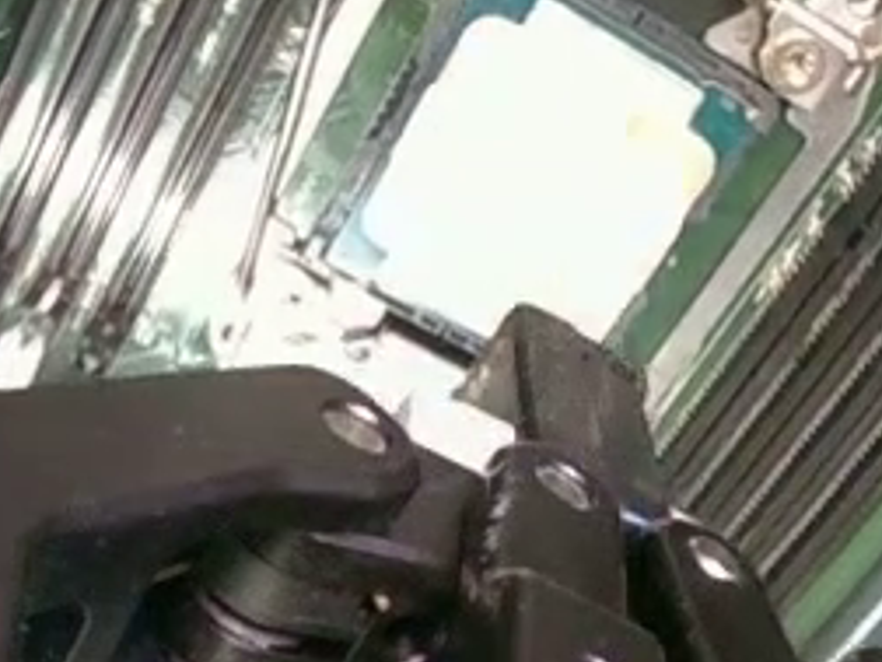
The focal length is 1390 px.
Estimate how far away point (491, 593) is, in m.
0.101
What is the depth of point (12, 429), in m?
0.090
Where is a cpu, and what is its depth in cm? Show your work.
Pixel: (547, 176)
Endpoints: (455, 325), (623, 42)
Span in the image = √((623 − 455)² + (325 − 42)²) = 329 px
Real span ≈ 5.0 cm
Distance = focal length × real span ÷ span in the image = 1390 × 5.0 ÷ 329 = 21.1 cm
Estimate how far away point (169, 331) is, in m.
0.231
